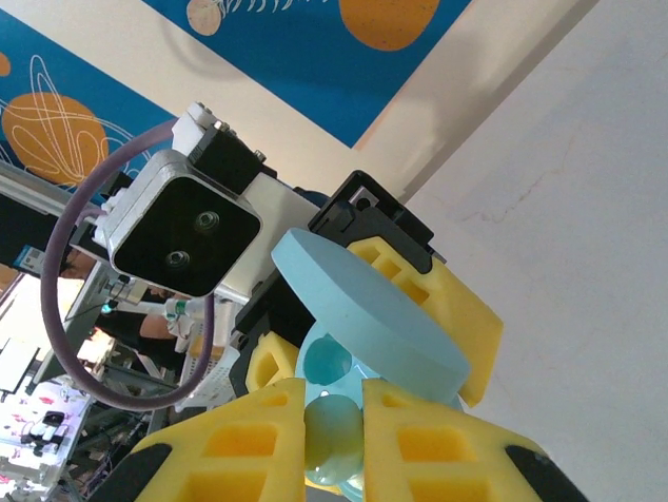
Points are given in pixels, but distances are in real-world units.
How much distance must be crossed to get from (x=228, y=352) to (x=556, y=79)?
74.8cm

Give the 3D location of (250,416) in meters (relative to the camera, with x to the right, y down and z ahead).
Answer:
(-0.015, 0.029, 0.072)

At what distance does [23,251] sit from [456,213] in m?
0.84

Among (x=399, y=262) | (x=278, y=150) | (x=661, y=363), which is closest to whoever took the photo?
(x=399, y=262)

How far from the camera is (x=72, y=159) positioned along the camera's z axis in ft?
2.28

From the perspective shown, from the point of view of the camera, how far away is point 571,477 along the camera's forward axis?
34.5 centimetres

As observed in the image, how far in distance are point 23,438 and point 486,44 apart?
3838mm

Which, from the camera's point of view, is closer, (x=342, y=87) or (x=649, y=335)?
(x=649, y=335)

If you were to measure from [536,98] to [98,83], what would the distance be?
65.9 cm

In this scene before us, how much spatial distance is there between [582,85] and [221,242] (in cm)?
56.6

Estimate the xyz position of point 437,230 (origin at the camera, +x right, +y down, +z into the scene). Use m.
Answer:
(0.161, -0.032, 0.644)

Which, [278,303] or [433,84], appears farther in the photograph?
[433,84]

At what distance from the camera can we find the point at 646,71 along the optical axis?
1.541 ft

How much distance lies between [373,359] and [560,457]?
14.65 inches

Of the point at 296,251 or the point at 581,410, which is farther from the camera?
the point at 581,410

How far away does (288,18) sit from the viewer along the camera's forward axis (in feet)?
1.99

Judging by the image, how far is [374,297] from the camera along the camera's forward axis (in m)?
0.09

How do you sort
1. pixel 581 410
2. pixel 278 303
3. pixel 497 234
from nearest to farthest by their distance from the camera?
1. pixel 278 303
2. pixel 581 410
3. pixel 497 234

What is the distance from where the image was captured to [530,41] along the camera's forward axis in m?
0.67

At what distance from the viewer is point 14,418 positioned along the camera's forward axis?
3008mm

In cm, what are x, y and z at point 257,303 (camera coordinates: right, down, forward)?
(-3.5, 2.4, 18.9)

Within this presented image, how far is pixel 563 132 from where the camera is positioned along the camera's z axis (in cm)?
52.8

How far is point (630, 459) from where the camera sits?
31.9 centimetres
